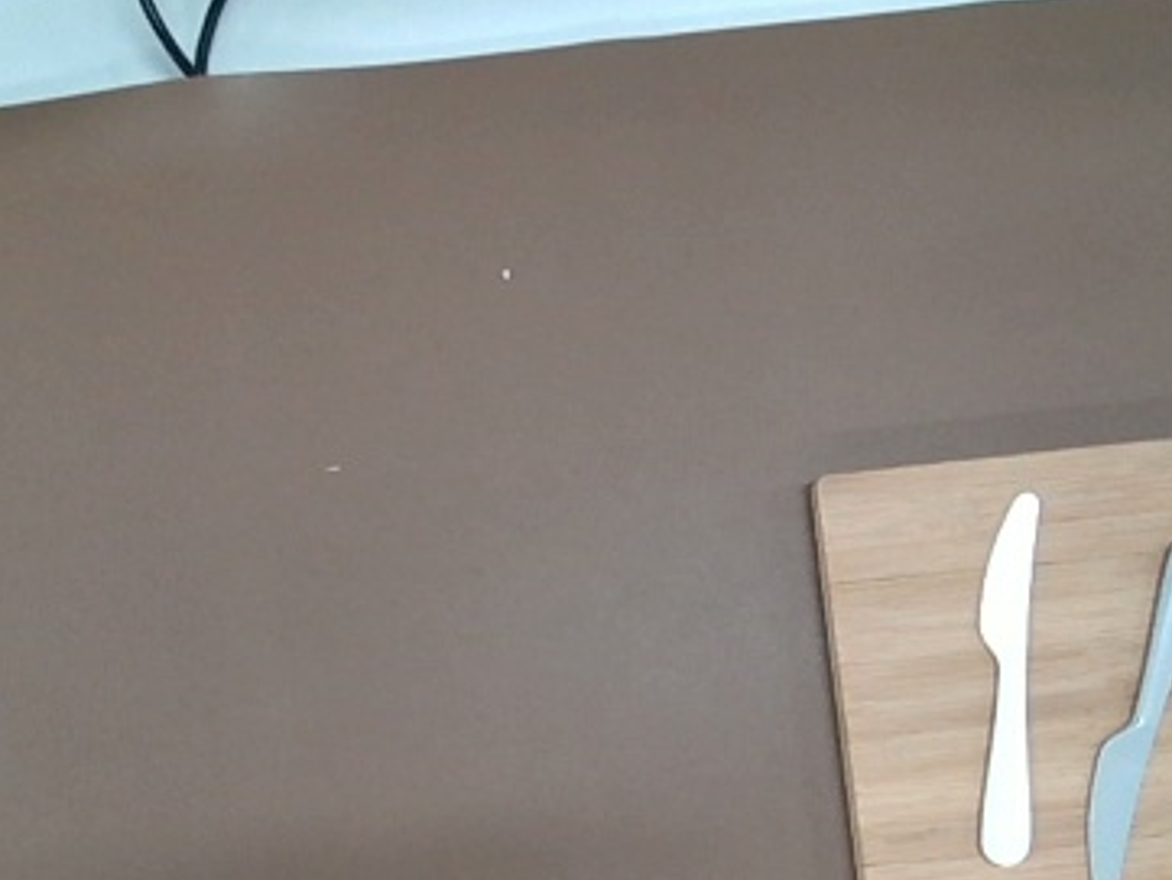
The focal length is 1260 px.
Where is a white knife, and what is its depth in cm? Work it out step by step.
Pixel: (1004, 602)
Opposite edges: (1002, 865), (1009, 511)
Span in the image = √((1009 − 1002)² + (865 − 511)²) = 354 px
Actual span ≈ 16.4 cm
Depth = focal length × actual span / span in the image = 1260 × 16.4 / 354 = 58.4 cm
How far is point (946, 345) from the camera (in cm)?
61.3
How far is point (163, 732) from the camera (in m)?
0.599
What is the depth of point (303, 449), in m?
0.610
